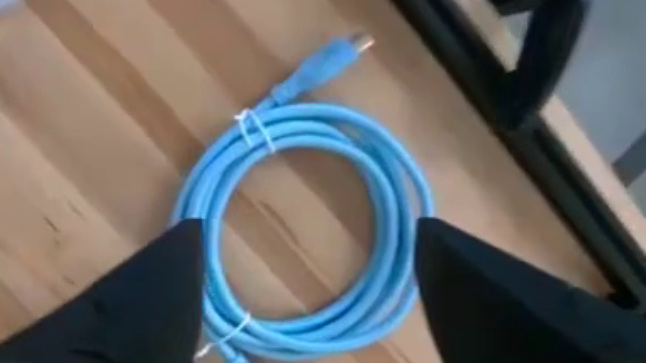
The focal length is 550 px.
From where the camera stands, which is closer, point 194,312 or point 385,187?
point 194,312

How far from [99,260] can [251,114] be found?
0.110 m

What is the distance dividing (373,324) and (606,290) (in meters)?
0.156

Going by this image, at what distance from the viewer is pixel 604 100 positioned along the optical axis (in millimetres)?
1344

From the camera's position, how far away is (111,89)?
0.877 ft

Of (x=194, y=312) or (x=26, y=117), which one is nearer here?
(x=194, y=312)

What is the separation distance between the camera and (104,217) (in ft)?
0.905

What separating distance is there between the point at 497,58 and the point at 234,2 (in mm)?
142

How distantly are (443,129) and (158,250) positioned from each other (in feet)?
0.834

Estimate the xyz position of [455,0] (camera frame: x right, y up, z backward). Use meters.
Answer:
(0.069, 0.095, -0.290)

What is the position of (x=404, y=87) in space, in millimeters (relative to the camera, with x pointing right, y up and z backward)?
(45, 53, -310)

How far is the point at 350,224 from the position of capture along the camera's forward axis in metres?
0.313

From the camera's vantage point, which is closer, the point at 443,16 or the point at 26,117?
the point at 26,117

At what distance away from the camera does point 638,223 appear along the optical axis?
349 millimetres

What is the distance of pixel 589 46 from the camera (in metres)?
1.313

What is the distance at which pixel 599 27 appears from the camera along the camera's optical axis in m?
1.315

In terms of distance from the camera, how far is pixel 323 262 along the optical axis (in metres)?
0.312
